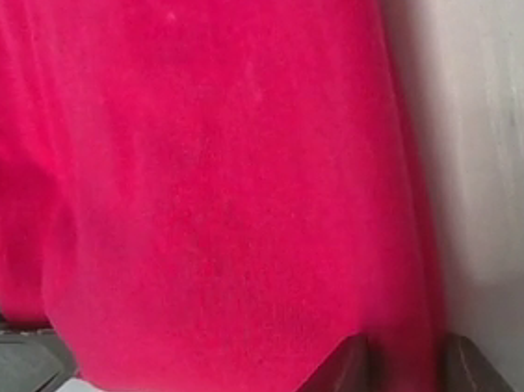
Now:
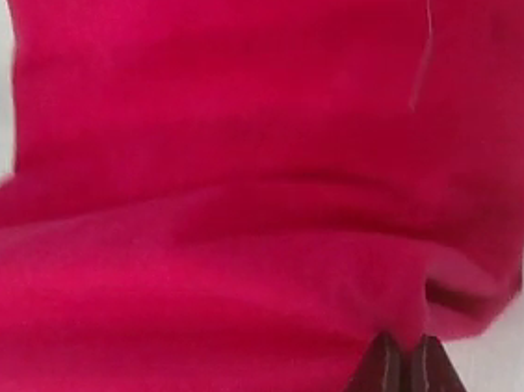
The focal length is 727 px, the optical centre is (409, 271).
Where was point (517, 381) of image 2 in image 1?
out of view
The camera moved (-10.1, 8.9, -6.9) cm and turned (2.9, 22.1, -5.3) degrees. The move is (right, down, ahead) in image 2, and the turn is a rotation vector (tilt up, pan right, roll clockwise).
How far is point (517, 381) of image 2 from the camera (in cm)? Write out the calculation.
Same point in image 1: out of view, so can't triangulate
Depth: about 23.9 cm
